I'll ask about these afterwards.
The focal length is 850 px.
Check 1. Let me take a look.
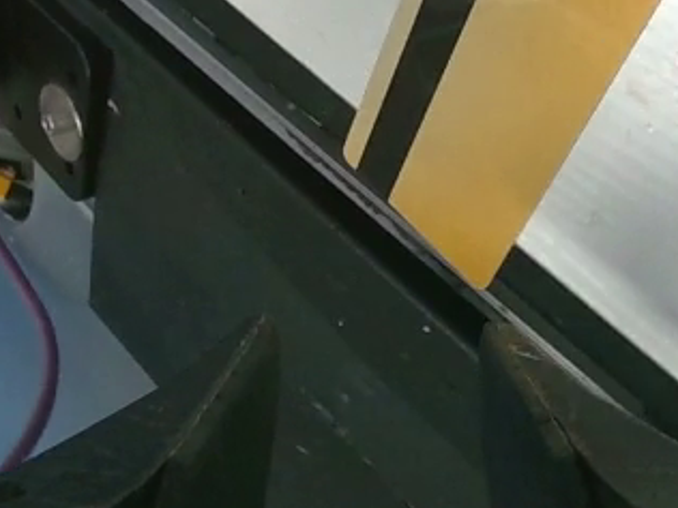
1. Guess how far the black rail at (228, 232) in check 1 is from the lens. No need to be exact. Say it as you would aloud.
eleven inches
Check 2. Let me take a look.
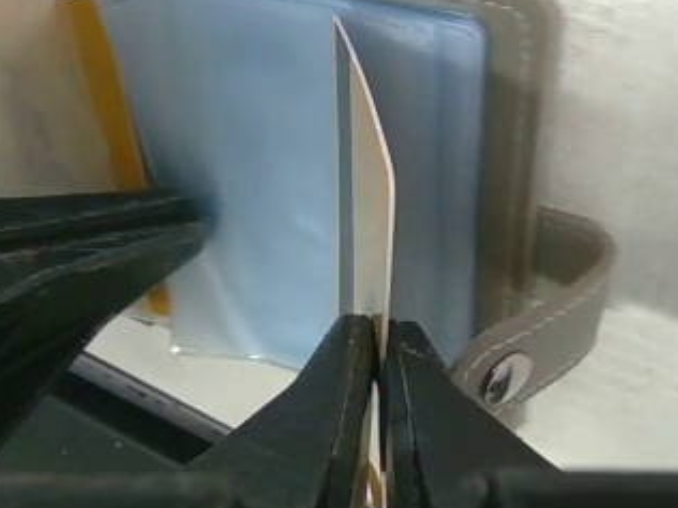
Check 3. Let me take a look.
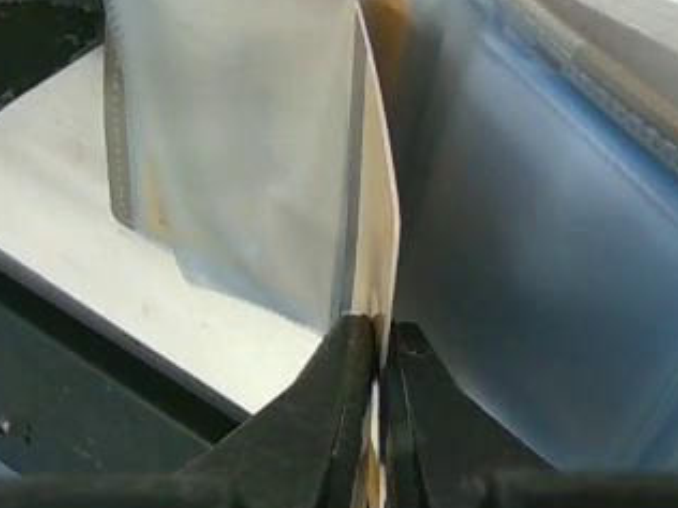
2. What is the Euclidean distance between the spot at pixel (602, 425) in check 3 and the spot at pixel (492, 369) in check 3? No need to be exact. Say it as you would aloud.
one inch
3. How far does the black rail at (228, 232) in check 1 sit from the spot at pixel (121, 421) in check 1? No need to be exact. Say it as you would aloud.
seven inches
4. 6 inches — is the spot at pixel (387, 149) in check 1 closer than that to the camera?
no
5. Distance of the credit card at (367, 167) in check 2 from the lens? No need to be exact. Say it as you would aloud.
six inches
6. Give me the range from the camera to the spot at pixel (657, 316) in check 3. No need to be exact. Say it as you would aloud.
five inches
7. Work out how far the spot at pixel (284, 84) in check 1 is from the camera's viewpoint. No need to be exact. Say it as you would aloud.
nine inches
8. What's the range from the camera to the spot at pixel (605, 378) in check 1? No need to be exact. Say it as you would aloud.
seven inches
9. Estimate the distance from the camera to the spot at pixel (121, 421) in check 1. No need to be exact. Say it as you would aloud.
four inches
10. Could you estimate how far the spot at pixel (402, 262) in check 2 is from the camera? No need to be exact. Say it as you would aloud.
seven inches
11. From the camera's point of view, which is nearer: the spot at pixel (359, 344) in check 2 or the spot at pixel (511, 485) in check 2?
the spot at pixel (511, 485) in check 2
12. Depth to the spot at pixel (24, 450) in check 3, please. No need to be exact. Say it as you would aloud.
sixteen inches
